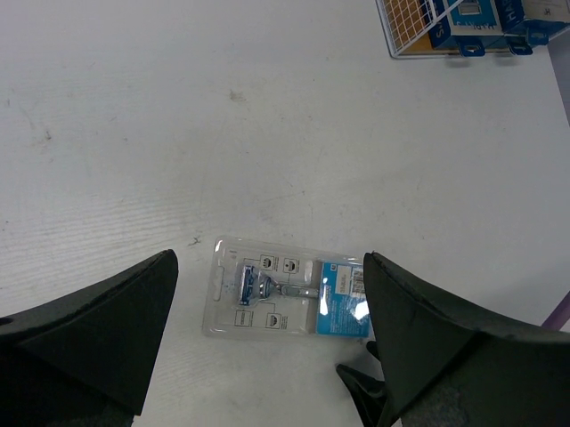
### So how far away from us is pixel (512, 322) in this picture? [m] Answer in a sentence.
That's 0.077 metres.

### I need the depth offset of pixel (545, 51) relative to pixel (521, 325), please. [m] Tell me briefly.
About 0.562 metres further away.

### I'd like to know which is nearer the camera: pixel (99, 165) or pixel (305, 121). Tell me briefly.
Pixel (99, 165), it seems.

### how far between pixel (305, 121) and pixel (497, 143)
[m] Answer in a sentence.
It's about 0.341 metres.

